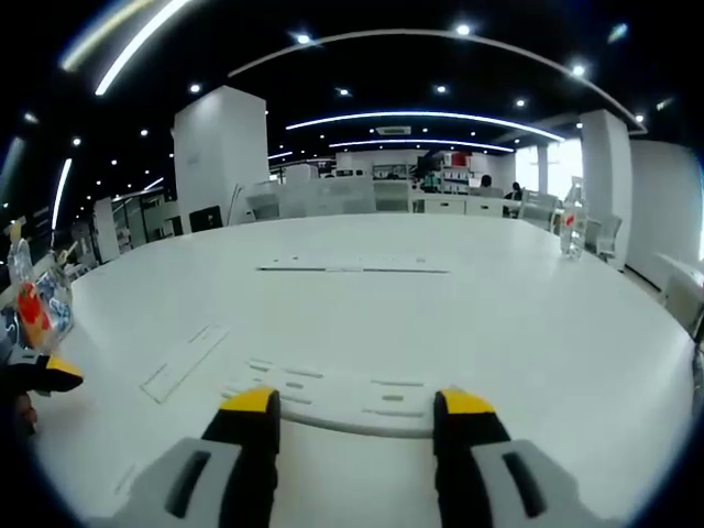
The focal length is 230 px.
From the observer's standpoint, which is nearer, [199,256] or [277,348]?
[277,348]

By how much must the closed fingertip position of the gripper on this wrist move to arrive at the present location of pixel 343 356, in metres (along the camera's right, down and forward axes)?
(-0.019, 0.001, 0.037)

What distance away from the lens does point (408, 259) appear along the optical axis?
35.5 centimetres

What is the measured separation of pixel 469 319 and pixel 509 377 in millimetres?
78

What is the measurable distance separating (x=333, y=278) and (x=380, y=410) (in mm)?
207

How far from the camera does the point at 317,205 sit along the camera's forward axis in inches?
43.00

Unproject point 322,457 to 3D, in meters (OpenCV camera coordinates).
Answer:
(-0.016, 0.088, 0.091)

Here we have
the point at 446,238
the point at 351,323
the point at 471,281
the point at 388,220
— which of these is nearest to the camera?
the point at 351,323

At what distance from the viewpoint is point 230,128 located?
2009 millimetres

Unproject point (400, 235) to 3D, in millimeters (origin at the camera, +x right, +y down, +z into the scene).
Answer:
(103, -100, 502)

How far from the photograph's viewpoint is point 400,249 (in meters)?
0.412

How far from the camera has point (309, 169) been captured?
2099mm

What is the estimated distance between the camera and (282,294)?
0.886ft

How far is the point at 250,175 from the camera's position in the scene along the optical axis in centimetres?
254.5

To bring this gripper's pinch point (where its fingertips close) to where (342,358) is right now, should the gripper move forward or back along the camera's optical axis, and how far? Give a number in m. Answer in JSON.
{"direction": "forward", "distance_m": 0.036}

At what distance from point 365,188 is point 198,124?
260.9 cm

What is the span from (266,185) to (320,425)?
2.548 metres

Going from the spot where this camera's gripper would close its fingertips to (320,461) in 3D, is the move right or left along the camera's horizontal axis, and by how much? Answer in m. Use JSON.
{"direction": "left", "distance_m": 0.028}

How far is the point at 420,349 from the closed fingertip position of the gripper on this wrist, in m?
0.054

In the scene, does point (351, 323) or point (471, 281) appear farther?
point (471, 281)

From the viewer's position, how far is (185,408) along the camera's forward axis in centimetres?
10.9

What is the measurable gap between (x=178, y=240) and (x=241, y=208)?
1556mm

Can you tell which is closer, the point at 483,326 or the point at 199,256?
the point at 483,326

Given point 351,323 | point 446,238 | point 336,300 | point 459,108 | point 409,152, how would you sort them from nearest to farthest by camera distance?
point 351,323 < point 336,300 < point 446,238 < point 459,108 < point 409,152

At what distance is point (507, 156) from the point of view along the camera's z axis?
491.6cm

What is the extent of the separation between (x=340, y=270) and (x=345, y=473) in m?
0.271

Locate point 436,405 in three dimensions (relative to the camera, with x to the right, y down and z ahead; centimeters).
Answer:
(4.0, 6.1, 9.8)
